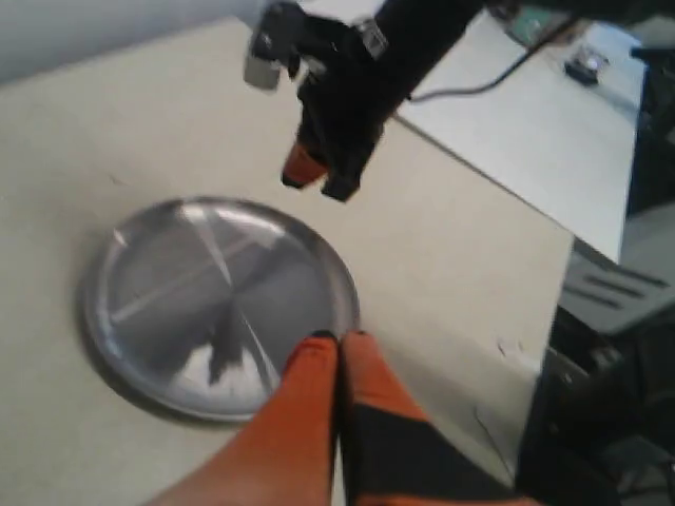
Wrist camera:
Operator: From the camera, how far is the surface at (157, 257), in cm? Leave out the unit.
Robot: 50.0
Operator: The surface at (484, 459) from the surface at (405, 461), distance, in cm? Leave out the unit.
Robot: 48.7
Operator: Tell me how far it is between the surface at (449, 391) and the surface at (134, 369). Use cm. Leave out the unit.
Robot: 30.6
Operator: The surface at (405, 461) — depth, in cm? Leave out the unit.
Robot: 6.8
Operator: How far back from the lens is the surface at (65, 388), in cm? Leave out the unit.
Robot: 39.4
